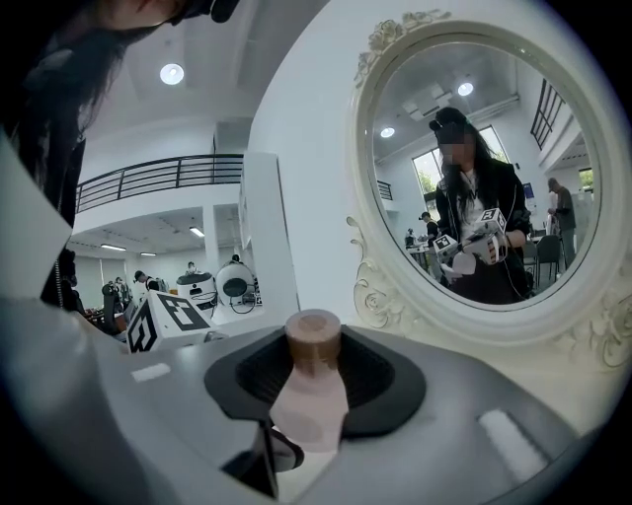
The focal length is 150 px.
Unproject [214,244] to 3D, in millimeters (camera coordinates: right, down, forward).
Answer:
(-1953, -123, 2533)

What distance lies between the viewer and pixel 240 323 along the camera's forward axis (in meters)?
0.823

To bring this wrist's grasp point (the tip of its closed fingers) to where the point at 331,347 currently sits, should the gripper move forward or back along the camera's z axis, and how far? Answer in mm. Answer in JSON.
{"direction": "back", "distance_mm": 20}

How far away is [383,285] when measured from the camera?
327 mm

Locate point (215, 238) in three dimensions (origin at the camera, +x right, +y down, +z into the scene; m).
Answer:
(-1.949, -0.239, 2.556)

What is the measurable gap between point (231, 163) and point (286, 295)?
12.056ft

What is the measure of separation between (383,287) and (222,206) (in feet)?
11.217

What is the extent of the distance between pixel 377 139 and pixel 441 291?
0.368 m

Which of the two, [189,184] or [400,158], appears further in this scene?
[189,184]

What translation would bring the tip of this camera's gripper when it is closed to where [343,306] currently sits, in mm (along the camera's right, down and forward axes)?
(104, 151, 414)

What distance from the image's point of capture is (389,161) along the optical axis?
11.52 inches

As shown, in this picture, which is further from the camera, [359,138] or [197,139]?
[197,139]

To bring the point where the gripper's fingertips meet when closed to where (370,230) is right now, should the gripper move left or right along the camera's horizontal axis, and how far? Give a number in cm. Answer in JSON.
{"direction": "right", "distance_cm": 13.1}

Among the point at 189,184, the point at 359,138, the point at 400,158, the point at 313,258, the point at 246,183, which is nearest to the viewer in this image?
the point at 400,158

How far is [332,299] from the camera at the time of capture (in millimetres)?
590

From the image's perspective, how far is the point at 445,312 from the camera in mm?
201

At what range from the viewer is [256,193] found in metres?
0.946

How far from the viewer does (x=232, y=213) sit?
3435 mm

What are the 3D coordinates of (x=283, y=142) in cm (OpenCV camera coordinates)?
(-22.0, -73.0, 86.3)

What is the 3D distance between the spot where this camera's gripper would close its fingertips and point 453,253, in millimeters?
285

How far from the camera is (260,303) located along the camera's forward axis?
103.1 centimetres

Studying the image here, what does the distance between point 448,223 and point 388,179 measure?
16.3 cm

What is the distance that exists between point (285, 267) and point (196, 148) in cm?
439.7

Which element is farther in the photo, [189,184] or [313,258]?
[189,184]

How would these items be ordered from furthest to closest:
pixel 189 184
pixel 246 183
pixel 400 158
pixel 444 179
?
pixel 189 184 > pixel 246 183 > pixel 400 158 > pixel 444 179

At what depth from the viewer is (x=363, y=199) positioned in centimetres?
33.3

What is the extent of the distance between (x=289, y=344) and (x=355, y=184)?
0.362 m
